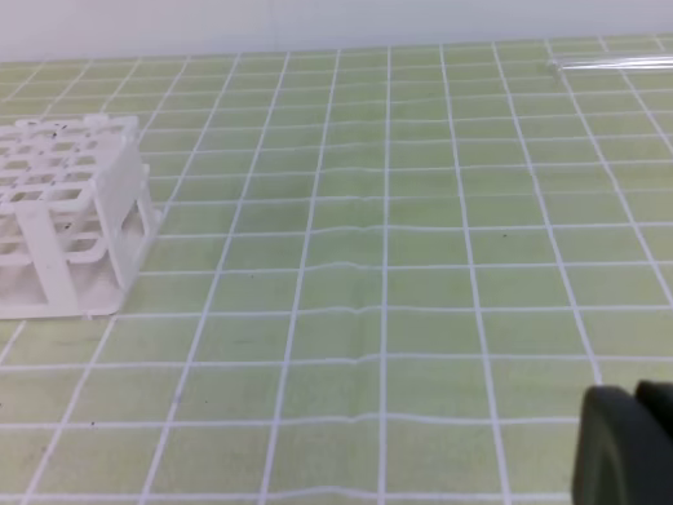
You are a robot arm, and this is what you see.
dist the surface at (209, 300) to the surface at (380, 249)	10 centimeters
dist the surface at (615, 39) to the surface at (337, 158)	33 centimeters
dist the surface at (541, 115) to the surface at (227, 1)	33 centimeters
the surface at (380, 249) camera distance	45 centimeters
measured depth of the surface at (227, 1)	75 centimeters
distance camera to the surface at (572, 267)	42 centimeters
